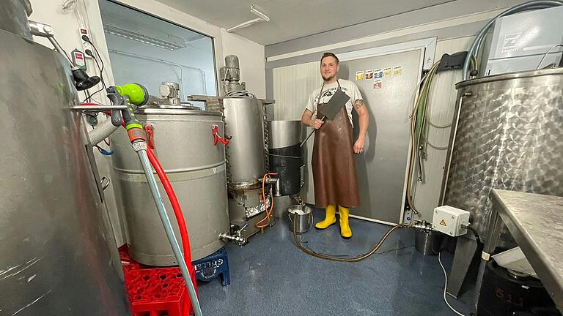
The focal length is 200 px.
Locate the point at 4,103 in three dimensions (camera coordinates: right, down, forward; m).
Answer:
(-0.45, -0.09, 0.32)

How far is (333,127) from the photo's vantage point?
5.78 ft

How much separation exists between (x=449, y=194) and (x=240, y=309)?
1.37 m

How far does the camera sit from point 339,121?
5.74ft

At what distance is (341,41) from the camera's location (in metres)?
2.08

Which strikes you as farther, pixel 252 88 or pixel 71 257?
pixel 252 88

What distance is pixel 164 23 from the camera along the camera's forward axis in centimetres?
176

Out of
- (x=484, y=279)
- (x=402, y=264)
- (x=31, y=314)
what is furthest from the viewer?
(x=402, y=264)

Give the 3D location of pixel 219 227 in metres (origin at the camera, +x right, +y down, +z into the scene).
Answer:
(-0.38, 0.43, 1.24)

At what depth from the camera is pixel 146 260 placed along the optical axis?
1.11 metres

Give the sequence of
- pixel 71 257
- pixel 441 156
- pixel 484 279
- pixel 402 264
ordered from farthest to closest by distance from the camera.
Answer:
pixel 441 156 → pixel 402 264 → pixel 484 279 → pixel 71 257

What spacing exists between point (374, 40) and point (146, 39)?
2.27 m

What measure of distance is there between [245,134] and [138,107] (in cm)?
76

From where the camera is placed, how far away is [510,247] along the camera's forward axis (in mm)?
920

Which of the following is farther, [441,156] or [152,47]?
[152,47]

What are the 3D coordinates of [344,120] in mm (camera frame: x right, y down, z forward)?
(551, -328, 1744)

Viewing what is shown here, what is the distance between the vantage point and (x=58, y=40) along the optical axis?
1.14 metres

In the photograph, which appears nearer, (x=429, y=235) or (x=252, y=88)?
(x=429, y=235)

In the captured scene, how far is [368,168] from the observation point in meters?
2.09

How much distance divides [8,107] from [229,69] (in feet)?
5.36

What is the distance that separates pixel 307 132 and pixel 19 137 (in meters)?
2.14

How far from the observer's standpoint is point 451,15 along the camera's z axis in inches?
63.7

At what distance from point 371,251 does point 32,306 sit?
1.74m
